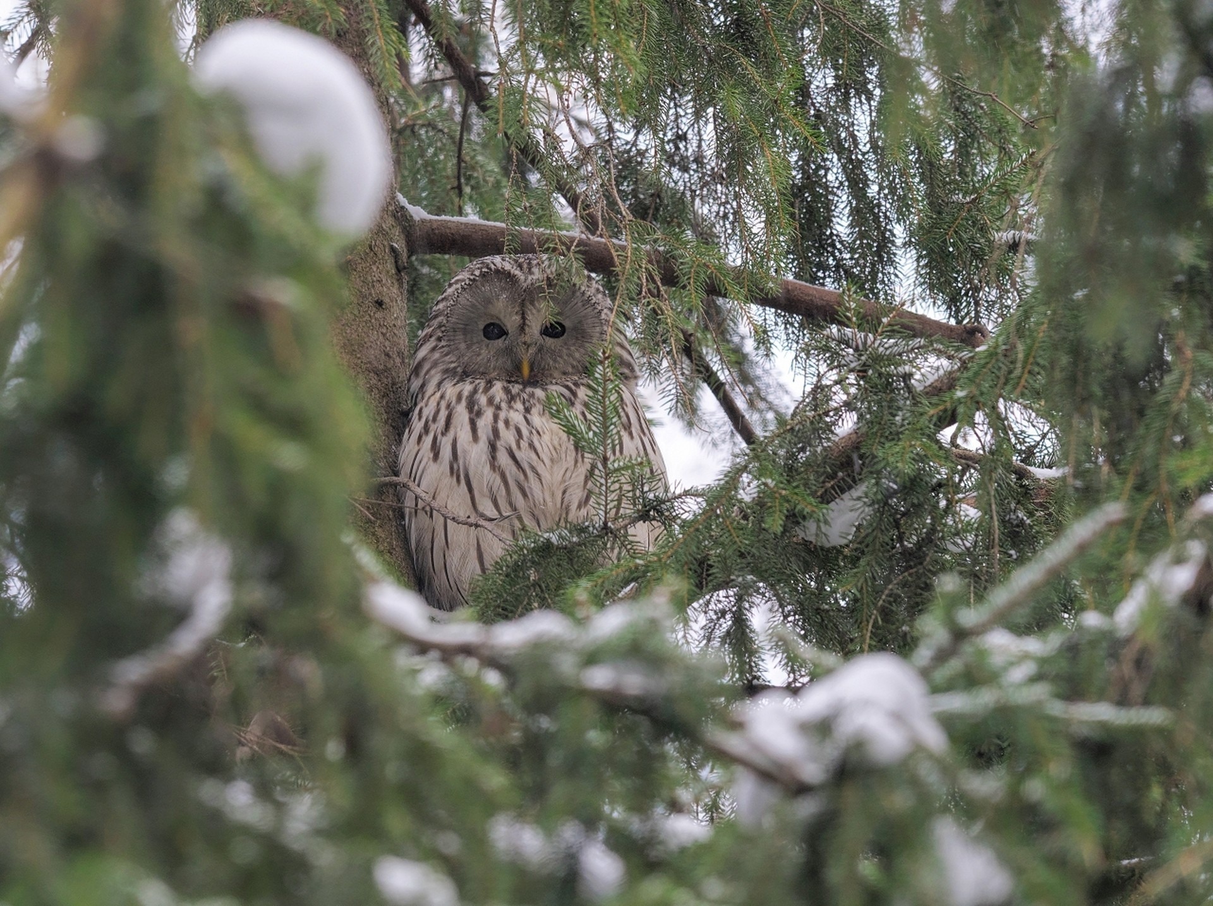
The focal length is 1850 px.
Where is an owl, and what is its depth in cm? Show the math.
Pixel: (505, 420)
Opposite edges: (452, 609), (548, 259)
Size in the image = sqrt((548 - 452)^2 + (609 - 259)^2) = 363 px
True size ≈ 37.4 cm
Depth = focal length * true size / size in the image = 1850 * 37.4 / 363 = 190.6 cm
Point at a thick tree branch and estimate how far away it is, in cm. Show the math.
Pixel: (667, 271)
Opposite edges: (410, 222), (987, 333)
Size in the image = sqrt((987 - 410)^2 + (333 - 222)^2) = 588 px
True size ≈ 54.5 cm
Depth = focal length * true size / size in the image = 1850 * 54.5 / 588 = 171.5 cm
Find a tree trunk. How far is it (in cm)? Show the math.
Pixel: (376, 340)
Opposite edges: (362, 5), (400, 577)
Size in the image = sqrt((400 - 362)^2 + (577 - 5)^2) = 573 px
True size ≈ 54.2 cm
Depth = focal length * true size / size in the image = 1850 * 54.2 / 573 = 175.0 cm
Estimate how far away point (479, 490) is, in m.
1.859
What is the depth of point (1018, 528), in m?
1.461
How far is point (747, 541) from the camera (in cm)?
146.6
